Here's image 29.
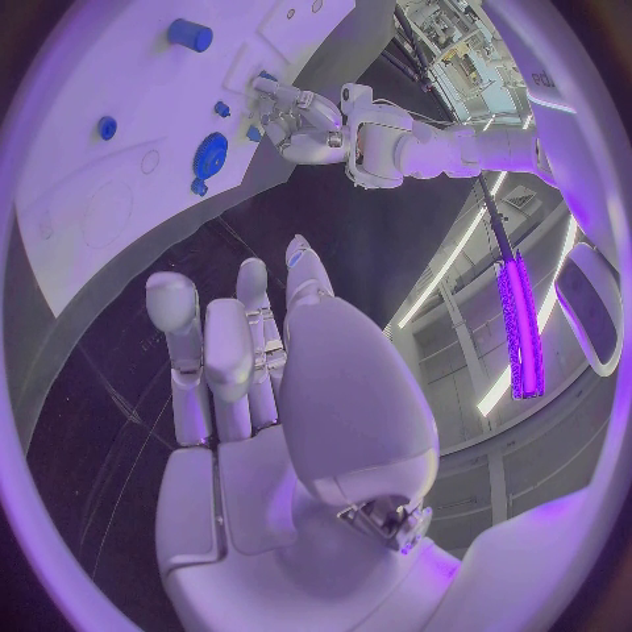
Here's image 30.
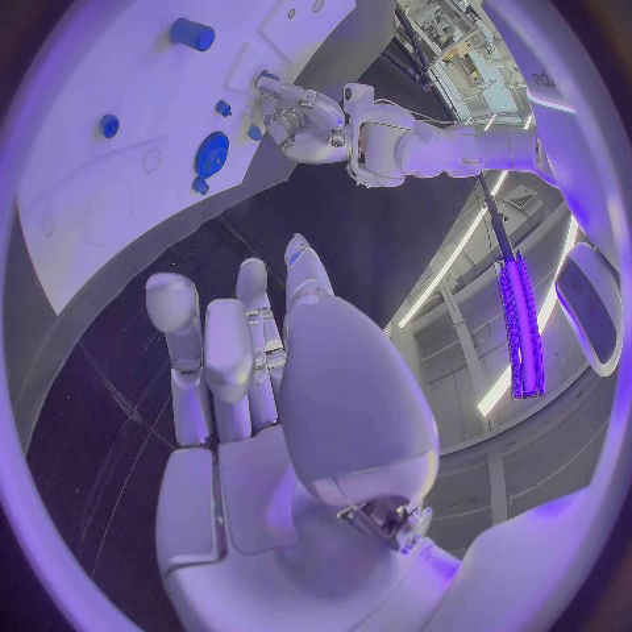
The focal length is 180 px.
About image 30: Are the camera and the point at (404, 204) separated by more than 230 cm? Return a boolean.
False
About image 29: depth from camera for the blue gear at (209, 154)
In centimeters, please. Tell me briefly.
About 18.1 cm from the camera.
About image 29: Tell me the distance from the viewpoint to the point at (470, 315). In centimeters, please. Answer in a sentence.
I'd say 216.4 cm.
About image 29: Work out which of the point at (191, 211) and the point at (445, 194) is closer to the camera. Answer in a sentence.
The nearer one is the point at (191, 211).
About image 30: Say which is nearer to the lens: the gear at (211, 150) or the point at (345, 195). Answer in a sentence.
The gear at (211, 150) is nearer the lens.
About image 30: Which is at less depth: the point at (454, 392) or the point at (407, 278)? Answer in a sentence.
The point at (407, 278) is the nearer one.
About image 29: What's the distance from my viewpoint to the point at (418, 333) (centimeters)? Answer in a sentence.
I'd say 288.0 cm.
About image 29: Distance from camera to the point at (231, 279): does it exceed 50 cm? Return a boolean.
True
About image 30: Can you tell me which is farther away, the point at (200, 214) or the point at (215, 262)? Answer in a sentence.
That's the point at (215, 262).
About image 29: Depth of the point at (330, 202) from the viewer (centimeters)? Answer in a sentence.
The point at (330, 202) sits about 101.7 cm away.
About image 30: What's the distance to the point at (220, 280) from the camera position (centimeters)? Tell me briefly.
Around 77.6 cm.
